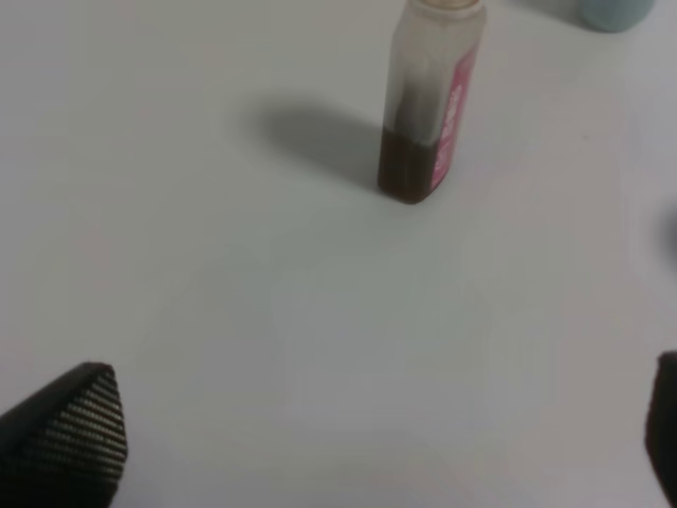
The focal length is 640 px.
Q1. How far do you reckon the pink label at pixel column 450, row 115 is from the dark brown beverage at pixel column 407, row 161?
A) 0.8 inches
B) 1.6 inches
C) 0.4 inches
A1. B

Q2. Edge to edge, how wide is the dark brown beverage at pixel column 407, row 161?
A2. 1.3 inches

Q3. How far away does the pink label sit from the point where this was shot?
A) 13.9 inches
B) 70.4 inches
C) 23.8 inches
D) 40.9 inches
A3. A

